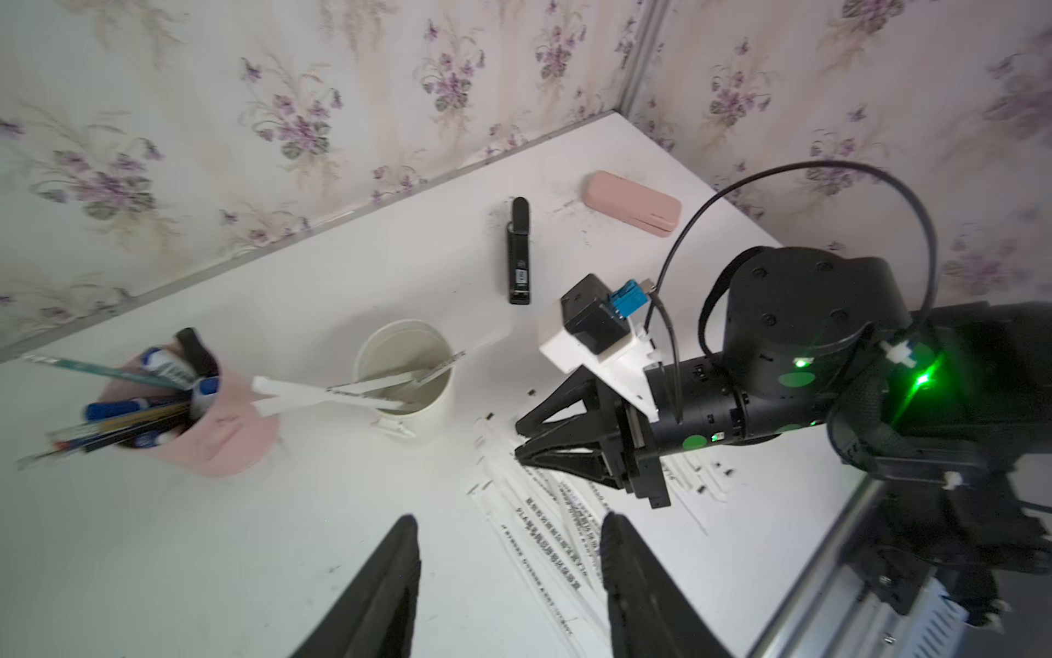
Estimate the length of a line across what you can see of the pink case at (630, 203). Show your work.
Actual size ≈ 7.5 cm
Edges: (623, 222), (639, 183)
Apparent size = √((639 - 623)² + (222 - 183)²) = 42 px
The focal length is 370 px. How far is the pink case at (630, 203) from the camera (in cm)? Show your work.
Depth = focal length × actual size / apparent size = 370 × 7.5 / 42 = 66.1 cm
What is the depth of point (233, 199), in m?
0.495
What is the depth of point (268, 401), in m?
0.244
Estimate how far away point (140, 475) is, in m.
0.382
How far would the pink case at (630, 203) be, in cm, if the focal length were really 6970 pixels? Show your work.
Depth = focal length × actual size / apparent size = 6970 × 7.5 / 42 = 1244.6 cm
